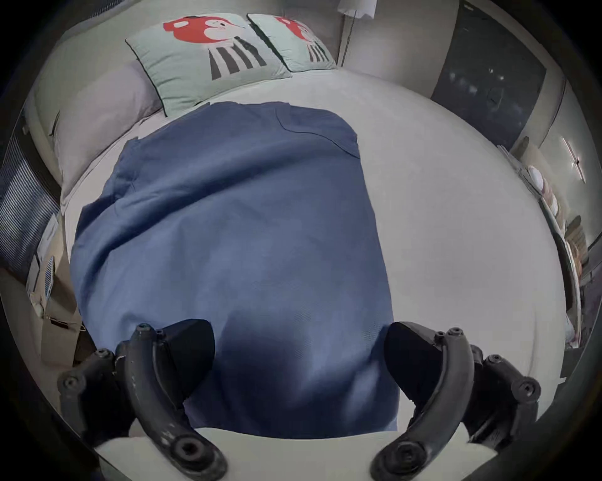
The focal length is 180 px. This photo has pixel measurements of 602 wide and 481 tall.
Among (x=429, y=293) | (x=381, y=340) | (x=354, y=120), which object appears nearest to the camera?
(x=381, y=340)

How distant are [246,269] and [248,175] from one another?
0.260ft

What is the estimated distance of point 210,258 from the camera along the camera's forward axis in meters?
0.109

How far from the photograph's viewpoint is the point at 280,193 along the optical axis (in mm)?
134

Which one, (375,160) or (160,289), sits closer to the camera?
(160,289)

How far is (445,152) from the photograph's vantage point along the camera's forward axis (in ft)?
0.786

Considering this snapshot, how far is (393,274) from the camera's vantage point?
120 millimetres

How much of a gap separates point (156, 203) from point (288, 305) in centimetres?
13.8

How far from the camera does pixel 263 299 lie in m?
0.099

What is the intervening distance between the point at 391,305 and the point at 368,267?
32 mm

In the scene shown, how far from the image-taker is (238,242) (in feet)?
0.379

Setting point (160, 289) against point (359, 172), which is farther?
point (359, 172)

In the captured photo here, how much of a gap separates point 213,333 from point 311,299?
62 millimetres

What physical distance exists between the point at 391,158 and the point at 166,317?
278 millimetres

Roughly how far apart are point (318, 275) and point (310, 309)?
0.021 m

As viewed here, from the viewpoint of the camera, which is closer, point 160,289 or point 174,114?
point 160,289

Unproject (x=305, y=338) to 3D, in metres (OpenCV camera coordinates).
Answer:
(0.002, 0.055, 0.091)

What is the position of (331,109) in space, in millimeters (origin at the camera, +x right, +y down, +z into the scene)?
(53, -236, 262)

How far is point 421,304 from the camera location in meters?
0.109

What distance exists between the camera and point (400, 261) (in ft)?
0.410

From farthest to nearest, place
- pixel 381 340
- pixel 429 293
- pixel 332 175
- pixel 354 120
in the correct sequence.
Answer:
pixel 354 120 → pixel 332 175 → pixel 429 293 → pixel 381 340

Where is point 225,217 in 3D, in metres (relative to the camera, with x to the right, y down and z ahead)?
(-0.056, -0.016, 0.123)

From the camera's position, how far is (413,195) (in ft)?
0.535
